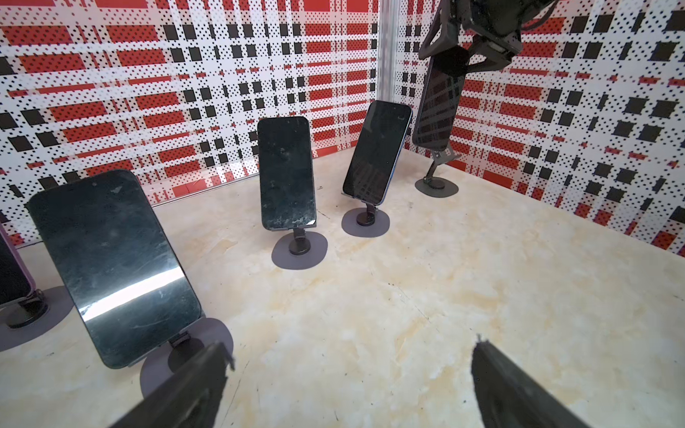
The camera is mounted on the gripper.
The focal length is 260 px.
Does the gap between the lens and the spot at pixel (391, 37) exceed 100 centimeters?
Nope

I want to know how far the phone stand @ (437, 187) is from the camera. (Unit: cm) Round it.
52

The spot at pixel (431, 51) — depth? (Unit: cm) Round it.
36

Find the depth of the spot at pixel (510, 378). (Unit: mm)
74

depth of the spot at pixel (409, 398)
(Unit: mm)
232

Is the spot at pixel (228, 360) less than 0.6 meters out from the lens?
Yep

